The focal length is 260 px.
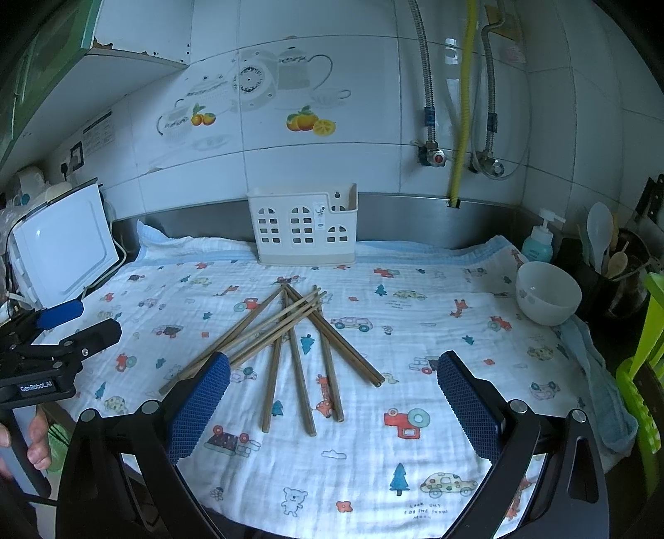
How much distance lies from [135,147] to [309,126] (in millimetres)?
468

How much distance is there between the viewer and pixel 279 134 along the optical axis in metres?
0.456

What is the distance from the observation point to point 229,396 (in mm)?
245

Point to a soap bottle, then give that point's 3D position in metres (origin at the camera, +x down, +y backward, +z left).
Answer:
(540, 241), at (-0.077, -0.356, -0.391)

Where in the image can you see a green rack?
(631, 385)

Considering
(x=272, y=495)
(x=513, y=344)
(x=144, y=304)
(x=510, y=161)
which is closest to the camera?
(x=272, y=495)

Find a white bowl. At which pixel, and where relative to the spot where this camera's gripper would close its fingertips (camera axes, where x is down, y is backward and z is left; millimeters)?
(548, 292), offset (-18, -193, -373)

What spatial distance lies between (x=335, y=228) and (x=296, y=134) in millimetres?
222

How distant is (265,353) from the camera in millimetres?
300

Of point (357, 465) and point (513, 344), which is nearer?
point (357, 465)

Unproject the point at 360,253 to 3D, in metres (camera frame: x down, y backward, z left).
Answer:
(-0.057, -0.515, -0.060)

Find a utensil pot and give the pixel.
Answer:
[593, 289]

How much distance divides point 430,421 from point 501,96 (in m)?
0.622

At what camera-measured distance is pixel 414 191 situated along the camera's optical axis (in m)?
0.506

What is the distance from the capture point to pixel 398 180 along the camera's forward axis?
0.497 m

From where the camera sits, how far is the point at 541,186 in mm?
392

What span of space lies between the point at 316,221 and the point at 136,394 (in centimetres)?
38.7

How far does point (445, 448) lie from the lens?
18.4cm

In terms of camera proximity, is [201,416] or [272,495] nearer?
[201,416]

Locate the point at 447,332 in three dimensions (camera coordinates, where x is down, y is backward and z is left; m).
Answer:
(0.068, -0.316, -0.158)

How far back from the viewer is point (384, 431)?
20.9cm
